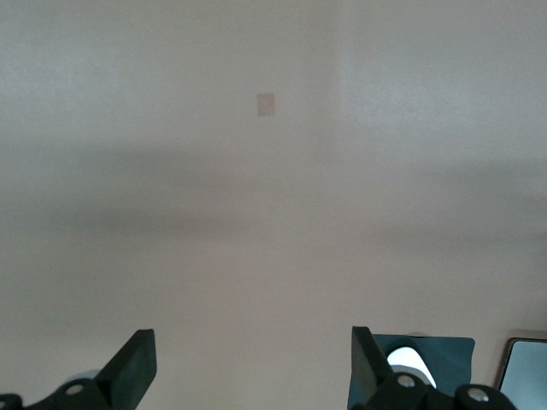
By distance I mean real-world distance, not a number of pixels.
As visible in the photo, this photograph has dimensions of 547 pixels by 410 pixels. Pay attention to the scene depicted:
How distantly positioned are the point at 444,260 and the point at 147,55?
527 mm

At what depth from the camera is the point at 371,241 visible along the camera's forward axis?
50.8cm

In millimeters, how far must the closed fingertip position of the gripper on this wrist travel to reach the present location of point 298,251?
349

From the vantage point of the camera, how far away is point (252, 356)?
1.826 ft

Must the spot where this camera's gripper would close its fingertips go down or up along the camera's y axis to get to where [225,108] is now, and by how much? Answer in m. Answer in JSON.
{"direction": "up", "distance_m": 0.201}

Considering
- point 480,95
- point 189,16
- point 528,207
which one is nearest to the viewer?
point 189,16

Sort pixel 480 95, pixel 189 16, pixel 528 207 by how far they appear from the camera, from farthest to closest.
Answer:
1. pixel 528 207
2. pixel 480 95
3. pixel 189 16

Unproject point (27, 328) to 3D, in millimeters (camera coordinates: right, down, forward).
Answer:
(-404, 195, 535)

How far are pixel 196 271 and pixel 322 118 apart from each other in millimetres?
298

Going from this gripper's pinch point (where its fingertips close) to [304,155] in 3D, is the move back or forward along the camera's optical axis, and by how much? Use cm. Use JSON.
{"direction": "forward", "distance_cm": 30.9}

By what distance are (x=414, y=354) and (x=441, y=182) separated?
0.940 feet

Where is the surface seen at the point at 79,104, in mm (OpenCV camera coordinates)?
(-270, -143, 450)

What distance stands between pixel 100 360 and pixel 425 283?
553mm

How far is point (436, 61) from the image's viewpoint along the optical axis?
0.444 metres

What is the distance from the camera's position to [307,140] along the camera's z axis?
0.469 m

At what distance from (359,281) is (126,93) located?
0.439 m

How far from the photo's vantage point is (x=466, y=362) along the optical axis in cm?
56.7

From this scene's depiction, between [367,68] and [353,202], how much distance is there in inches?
7.36

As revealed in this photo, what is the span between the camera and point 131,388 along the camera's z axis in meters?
0.124

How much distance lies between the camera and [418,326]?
548 mm

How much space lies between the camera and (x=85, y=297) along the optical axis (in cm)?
52.3

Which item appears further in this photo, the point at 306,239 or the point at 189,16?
the point at 306,239

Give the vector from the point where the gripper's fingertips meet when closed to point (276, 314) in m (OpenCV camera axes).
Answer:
(0.011, 0.110, 0.373)

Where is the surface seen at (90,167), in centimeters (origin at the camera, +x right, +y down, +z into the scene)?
(-26.7, -5.9, 47.2)

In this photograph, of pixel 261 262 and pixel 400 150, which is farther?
pixel 261 262

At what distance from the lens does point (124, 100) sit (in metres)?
0.450
